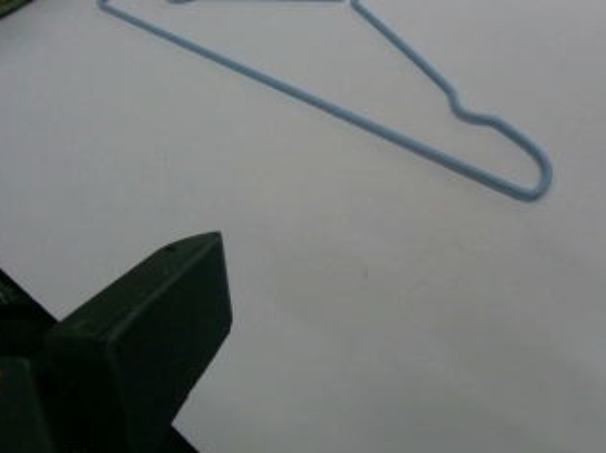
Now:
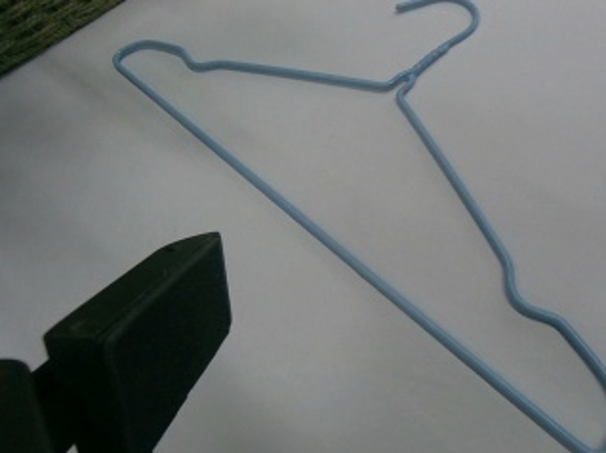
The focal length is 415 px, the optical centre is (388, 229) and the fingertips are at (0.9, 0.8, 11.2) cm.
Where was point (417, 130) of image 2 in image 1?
[371, 21]
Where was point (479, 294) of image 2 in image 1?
[432, 114]
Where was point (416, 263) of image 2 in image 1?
[380, 102]
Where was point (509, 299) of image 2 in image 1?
[456, 114]
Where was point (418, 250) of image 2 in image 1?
[380, 94]
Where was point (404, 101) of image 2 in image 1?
[359, 4]
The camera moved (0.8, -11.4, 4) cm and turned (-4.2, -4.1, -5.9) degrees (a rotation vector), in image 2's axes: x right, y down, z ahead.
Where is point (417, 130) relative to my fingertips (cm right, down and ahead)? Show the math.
In image 1: (371, 21)
Lens distortion: small
Corrected for the turn = (371, 21) rotated by (4.2, 4.1, 5.9) degrees = (425, -18)
Shift in y = -18 − 130 = -148 px
Pixels from centre = -18 − 229 = -247 px
Depth = (focal length × move down − pixels from centre × move ahead) ÷ shift = (415 × (-11.4) − (-247) × 4) ÷ (-148) = (-4731 − (-988)) ÷ (-148) = -3743 ÷ (-148) = 25.3 cm
Right of the camera = (x − centre x) × depth ÷ focal length = (417 − 388) × 25.3 ÷ 415 = 1.8 cm
Down from the camera = (y − centre y) × depth ÷ focal length = (130 − 229) × 25.3 ÷ 415 = -6.0 cm
Offset = (right, down, depth) − fingertips = (1.8, -6.0, 25.3) − (0.9, 0.8, 11.2) = (0.9, -6.8, 14.1) cm
Is that point where the fingertips would close? no
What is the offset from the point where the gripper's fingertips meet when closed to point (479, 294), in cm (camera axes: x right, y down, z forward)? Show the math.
In image 1: (432, 114)
Lens distortion: small
Corrected for the turn = (432, 114) rotated by (4.2, 4.1, 5.9) degrees = (477, 86)
Shift in y = 86 − 294 = -208 px
Pixels from centre = 86 − 229 = -143 px
Depth = (focal length × move down − pixels from centre × move ahead) ÷ shift = (415 × (-11.4) − (-143) × 4) ÷ (-208) = (-4731 − (-572)) ÷ (-208) = -4159 ÷ (-208) = 20.0 cm
Right of the camera = (x − centre x) × depth ÷ focal length = (479 − 388) × 20.0 ÷ 415 = 4.4 cm
Down from the camera = (y − centre y) × depth ÷ focal length = (294 − 229) × 20.0 ÷ 415 = 3.1 cm
Offset = (right, down, depth) − fingertips = (4.4, 3.1, 20.0) − (0.9, 0.8, 11.2) = (3.5, 2.3, 8.8) cm
Is that point where the fingertips would close? no
